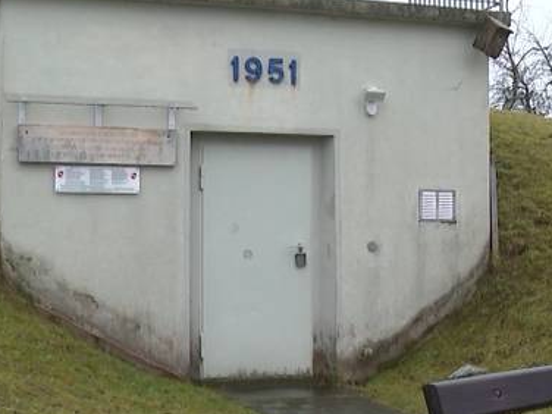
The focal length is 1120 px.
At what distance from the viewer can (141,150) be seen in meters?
11.0

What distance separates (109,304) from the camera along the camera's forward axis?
11.0 m

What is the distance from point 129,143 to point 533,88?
30498 mm

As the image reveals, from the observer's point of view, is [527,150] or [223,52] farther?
[527,150]

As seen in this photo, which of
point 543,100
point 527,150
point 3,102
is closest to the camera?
point 3,102

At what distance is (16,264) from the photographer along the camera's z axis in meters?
10.9

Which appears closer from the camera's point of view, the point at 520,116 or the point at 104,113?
the point at 104,113

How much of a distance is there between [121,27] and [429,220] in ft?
12.2

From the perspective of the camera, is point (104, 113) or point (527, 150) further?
point (527, 150)

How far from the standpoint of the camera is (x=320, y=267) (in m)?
11.7

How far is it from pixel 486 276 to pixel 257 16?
12.4ft

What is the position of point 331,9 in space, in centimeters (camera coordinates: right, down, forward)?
(57, -203, 1156)

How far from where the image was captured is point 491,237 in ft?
40.6

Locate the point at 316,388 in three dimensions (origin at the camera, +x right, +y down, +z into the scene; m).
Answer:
(0.41, 1.82, 11.27)

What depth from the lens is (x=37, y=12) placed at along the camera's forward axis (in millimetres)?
10999

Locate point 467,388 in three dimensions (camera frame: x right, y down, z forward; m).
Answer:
(0.57, 0.54, 3.27)

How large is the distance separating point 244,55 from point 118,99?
1.32m

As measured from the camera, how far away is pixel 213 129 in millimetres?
11272

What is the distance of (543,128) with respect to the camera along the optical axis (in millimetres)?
16848

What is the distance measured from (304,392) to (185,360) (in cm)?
119

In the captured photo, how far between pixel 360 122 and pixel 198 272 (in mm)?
2263

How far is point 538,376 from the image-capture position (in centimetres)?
348

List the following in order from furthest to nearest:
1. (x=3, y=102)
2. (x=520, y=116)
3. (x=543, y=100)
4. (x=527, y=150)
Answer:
(x=543, y=100)
(x=520, y=116)
(x=527, y=150)
(x=3, y=102)
